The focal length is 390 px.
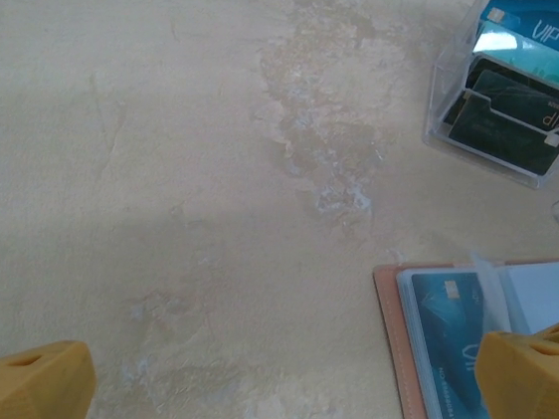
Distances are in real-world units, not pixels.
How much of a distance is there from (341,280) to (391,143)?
0.396 ft

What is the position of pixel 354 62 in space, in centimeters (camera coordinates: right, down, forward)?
(6.4, -12.5, 32.9)

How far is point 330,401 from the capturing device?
20.9 cm

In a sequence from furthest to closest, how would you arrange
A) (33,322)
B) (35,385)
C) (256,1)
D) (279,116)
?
(256,1), (279,116), (33,322), (35,385)

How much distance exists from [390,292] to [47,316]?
0.640 feet

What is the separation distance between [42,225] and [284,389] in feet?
0.530

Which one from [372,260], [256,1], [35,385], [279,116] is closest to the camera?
[35,385]

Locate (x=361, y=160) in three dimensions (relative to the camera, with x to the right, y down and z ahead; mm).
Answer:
(60, -36, 285)

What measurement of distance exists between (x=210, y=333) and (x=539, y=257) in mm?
244

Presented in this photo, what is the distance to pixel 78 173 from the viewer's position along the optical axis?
23.2cm

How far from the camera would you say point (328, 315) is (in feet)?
0.754

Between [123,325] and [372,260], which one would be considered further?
[372,260]

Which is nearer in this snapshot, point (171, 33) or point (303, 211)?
point (303, 211)

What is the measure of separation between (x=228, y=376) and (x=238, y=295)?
44 mm

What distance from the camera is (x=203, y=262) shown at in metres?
0.226

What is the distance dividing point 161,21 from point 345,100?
0.156 meters

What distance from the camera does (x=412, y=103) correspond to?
0.324 metres

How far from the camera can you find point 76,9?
286 mm

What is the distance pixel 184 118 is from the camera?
0.872ft

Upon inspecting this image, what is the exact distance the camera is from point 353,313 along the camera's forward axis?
9.20 inches

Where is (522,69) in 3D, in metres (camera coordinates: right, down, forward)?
(0.185, -0.106, 0.293)

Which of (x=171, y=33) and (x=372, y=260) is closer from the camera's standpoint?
(x=372, y=260)

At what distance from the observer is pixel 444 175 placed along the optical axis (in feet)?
0.975
